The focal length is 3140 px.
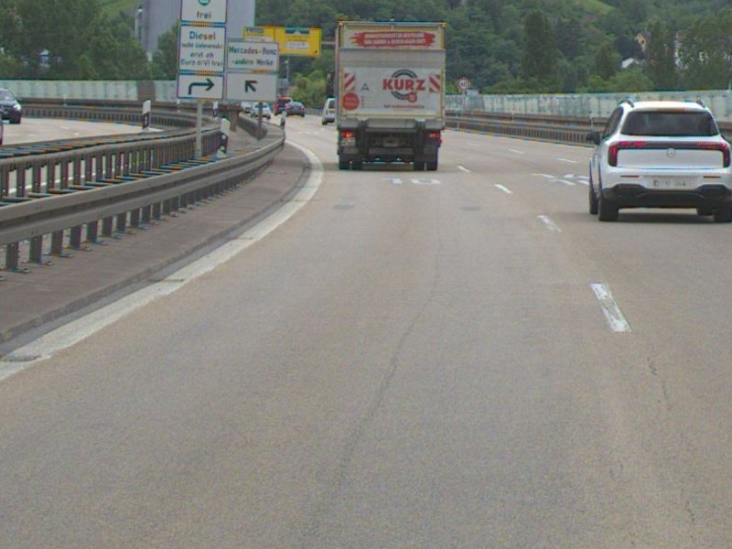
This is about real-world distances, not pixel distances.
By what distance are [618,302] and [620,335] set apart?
3.91 meters

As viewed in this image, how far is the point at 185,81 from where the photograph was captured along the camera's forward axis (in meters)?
49.4

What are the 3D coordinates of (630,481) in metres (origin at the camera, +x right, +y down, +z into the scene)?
(1.10, 0.85, 13.03)

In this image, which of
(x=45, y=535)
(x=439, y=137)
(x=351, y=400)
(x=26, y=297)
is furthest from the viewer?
(x=439, y=137)

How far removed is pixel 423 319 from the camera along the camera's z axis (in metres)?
22.9

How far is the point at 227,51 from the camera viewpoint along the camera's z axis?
162 ft

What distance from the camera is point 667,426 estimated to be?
15.3m

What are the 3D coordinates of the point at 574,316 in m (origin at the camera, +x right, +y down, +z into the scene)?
(1.54, 0.31, 23.25)

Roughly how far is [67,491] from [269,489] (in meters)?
0.81

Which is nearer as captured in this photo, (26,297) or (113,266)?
(26,297)

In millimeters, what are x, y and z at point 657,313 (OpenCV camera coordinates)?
(2222, 293, 23864)

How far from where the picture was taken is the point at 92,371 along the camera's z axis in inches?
718

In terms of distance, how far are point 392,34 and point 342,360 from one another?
54623 millimetres

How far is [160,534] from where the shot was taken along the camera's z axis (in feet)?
37.3

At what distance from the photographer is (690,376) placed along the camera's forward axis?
18.1 metres

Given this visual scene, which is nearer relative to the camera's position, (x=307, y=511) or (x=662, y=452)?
(x=307, y=511)

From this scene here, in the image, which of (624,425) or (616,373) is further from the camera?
(616,373)

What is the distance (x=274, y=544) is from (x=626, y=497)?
198cm

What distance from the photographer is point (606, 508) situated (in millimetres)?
12119

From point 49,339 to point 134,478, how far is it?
762 cm

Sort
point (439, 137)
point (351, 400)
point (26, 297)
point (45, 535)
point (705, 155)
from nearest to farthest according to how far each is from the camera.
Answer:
point (45, 535) → point (351, 400) → point (26, 297) → point (705, 155) → point (439, 137)

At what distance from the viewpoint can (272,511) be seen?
12020 millimetres

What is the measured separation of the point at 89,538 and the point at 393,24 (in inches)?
2466
